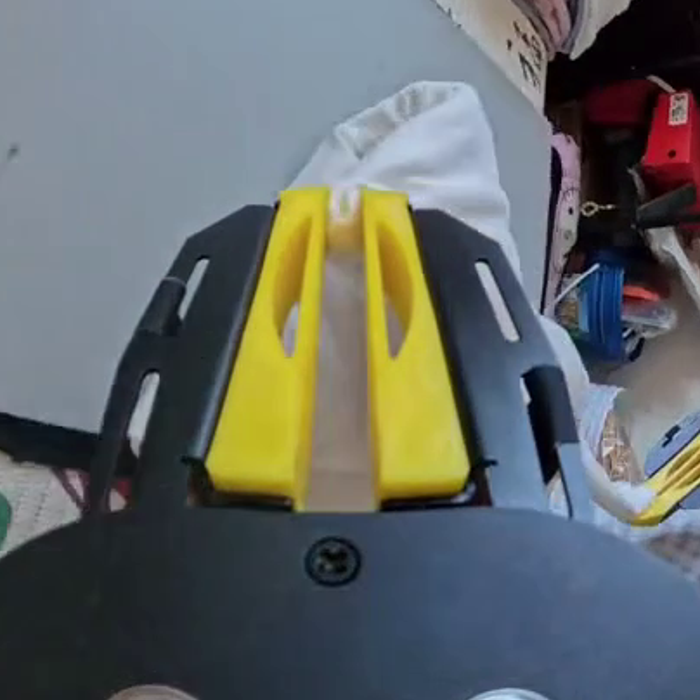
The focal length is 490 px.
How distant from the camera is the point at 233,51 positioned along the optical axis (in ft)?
0.94

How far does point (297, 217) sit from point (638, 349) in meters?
1.53

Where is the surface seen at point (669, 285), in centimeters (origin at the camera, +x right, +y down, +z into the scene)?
(94.4, -12.8, 127.0)

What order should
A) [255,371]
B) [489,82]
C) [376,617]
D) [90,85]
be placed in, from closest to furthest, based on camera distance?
[376,617] < [255,371] < [90,85] < [489,82]

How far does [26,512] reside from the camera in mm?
265

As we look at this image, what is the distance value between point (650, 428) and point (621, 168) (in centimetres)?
78.2

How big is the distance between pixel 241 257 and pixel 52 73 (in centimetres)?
23.1

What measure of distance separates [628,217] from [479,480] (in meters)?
1.37

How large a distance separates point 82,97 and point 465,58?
418 millimetres

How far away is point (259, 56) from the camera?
0.985ft

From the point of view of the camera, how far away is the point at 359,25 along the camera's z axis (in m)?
0.36

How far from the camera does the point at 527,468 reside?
2.79 inches

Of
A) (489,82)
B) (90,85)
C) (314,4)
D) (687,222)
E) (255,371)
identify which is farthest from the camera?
(687,222)

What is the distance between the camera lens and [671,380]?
133.2cm

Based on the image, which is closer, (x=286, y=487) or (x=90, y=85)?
(x=286, y=487)

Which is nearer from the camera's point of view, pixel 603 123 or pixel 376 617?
pixel 376 617

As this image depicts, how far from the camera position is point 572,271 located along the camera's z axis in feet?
4.39

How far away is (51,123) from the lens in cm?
22.2

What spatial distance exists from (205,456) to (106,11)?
0.960ft

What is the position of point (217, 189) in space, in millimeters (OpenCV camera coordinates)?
(-88, -102, 301)

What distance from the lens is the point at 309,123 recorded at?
0.34 metres

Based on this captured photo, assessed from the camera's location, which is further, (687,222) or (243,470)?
(687,222)

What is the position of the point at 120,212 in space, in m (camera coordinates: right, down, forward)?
(-0.137, -0.074, 0.262)
